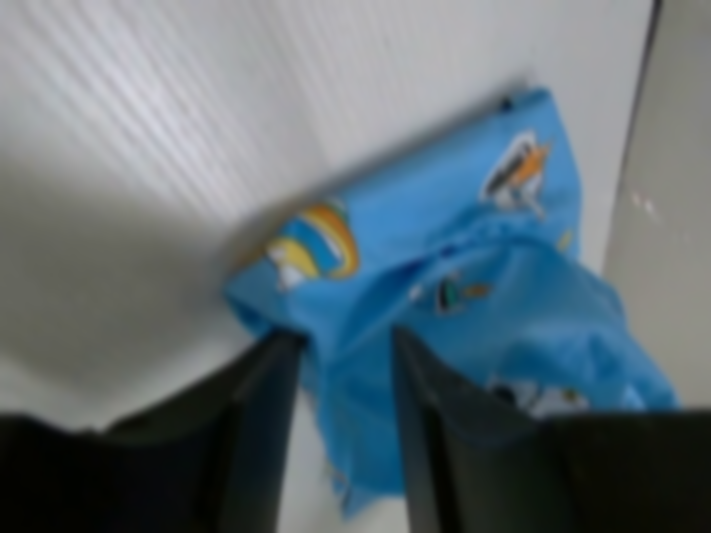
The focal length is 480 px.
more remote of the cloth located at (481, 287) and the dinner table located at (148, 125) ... the cloth
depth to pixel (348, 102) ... 14.4 centimeters
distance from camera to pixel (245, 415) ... 8.5 centimeters
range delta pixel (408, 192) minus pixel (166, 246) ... 5.4 centimeters
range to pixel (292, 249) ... 14.3 centimeters
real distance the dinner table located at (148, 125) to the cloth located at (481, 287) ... 17.6 centimeters
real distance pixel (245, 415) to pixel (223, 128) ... 7.0 centimeters
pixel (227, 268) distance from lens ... 13.6 centimeters
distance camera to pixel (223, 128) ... 11.7 centimeters
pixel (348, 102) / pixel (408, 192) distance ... 4.2 centimeters
